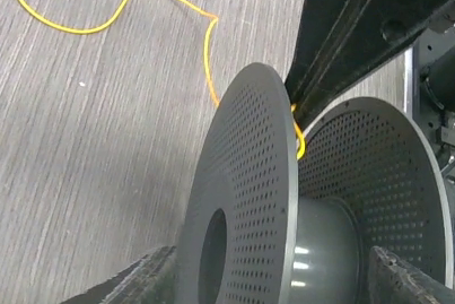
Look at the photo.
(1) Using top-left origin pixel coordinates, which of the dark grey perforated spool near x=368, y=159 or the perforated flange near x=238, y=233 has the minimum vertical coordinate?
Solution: The dark grey perforated spool.
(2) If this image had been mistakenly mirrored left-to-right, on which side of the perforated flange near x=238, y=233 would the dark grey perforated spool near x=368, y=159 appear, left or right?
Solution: Left.
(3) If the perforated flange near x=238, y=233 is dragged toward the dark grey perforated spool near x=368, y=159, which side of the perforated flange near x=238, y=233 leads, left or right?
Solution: Right.
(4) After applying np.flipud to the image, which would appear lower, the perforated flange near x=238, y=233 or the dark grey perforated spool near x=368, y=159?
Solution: The dark grey perforated spool.
